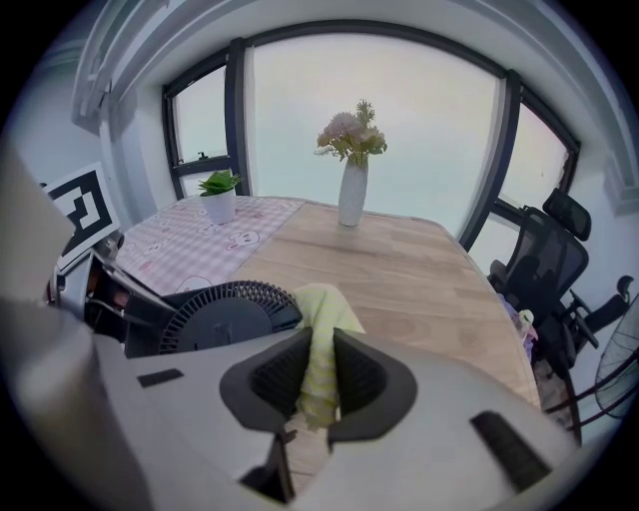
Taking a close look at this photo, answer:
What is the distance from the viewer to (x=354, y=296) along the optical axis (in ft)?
0.80

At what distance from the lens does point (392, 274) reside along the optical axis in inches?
11.39

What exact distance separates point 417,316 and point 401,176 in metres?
0.88

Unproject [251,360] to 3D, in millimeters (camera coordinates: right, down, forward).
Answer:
(-34, 49, 58)

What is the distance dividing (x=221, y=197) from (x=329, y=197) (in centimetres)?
75.1

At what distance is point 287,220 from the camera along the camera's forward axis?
0.46 metres

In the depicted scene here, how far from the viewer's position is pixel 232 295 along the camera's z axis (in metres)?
0.13

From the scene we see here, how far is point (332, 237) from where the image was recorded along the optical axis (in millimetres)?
390

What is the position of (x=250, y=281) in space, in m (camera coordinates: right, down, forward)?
(-0.078, 0.027, 0.152)

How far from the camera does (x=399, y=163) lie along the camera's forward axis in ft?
2.46

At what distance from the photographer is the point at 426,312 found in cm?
21.9

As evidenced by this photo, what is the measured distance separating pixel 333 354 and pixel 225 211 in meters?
0.48

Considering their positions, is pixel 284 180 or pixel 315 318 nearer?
pixel 315 318

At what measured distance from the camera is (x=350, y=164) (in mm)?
350

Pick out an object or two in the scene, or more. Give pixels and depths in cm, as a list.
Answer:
- yellow cloth (321,334): 9.8 cm
- fan (225,314): 11.2 cm

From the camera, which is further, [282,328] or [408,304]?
[408,304]

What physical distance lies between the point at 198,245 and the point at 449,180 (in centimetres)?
125.6

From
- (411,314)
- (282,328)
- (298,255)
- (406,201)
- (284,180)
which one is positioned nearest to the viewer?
(282,328)
